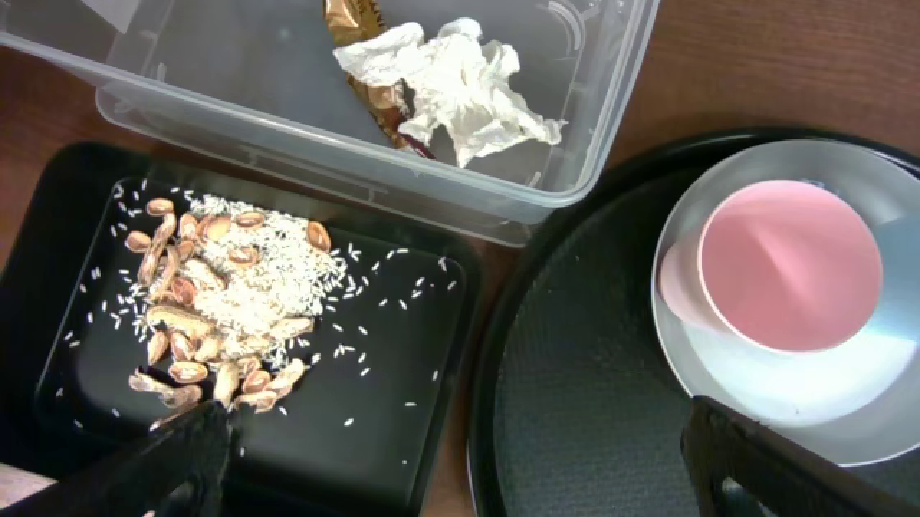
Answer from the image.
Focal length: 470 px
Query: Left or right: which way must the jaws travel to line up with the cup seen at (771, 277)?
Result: right
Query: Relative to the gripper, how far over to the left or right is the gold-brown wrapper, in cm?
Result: left 7 cm
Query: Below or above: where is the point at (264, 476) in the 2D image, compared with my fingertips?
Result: below
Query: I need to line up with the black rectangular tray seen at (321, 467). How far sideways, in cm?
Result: left 8 cm
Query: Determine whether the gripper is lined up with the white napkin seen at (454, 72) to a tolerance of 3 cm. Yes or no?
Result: no
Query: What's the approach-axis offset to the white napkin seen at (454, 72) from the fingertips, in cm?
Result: about 22 cm
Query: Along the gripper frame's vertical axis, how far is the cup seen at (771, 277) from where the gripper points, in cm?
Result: down 4 cm
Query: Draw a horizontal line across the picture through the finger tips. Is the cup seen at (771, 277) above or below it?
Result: above
